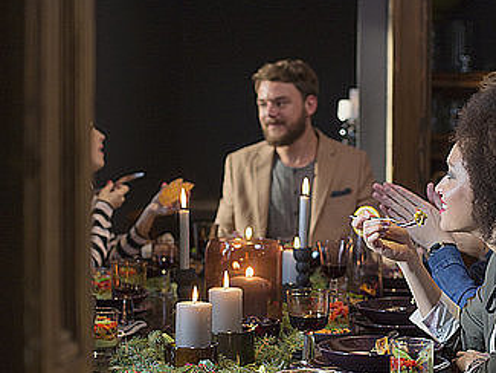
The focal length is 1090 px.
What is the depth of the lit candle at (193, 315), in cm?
210.4
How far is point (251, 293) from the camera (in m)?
2.53
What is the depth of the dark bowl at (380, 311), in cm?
262.7
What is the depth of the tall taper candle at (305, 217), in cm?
297.1
